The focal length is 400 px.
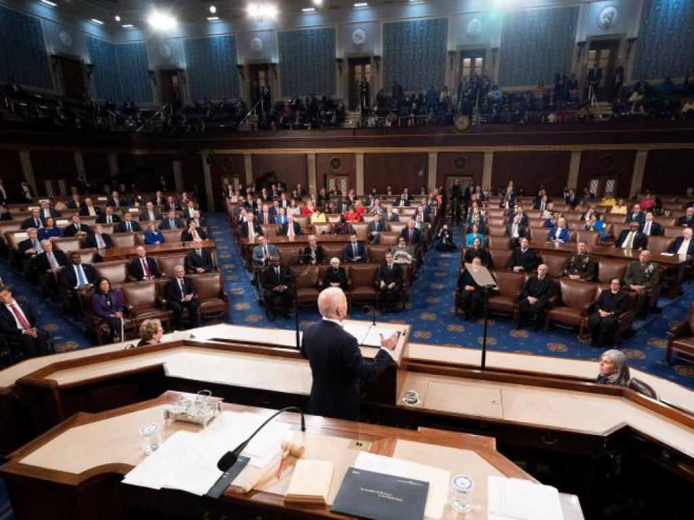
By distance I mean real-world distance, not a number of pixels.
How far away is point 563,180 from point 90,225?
1550 cm

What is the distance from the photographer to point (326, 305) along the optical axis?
7.77ft

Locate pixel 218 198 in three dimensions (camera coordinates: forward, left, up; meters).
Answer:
(19.24, 6.05, 2.94)

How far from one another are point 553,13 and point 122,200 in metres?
18.4

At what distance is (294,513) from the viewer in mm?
1644

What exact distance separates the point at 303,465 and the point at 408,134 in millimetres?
15519

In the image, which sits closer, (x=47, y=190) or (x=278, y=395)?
(x=278, y=395)

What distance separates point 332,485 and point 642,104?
669 inches

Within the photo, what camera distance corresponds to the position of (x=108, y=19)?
1955cm

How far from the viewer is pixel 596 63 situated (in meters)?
15.7

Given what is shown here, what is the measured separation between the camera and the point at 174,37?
66.1 ft

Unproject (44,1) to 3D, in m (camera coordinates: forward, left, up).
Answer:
(17.22, 12.49, 10.76)

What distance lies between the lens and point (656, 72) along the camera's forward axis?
14763 millimetres

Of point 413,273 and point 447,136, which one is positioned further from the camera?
point 447,136

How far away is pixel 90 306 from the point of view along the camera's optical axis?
19.7ft

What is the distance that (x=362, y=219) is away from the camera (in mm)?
11453

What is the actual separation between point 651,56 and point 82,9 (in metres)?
24.0

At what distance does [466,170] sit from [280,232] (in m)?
9.18

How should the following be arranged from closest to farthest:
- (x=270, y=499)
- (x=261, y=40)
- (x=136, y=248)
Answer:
(x=270, y=499) → (x=136, y=248) → (x=261, y=40)

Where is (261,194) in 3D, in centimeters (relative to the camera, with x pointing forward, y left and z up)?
(1702, 359, 276)

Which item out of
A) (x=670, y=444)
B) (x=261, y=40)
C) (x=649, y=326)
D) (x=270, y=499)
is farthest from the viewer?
(x=261, y=40)

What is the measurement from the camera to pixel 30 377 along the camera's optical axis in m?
2.98

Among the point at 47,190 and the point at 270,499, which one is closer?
the point at 270,499
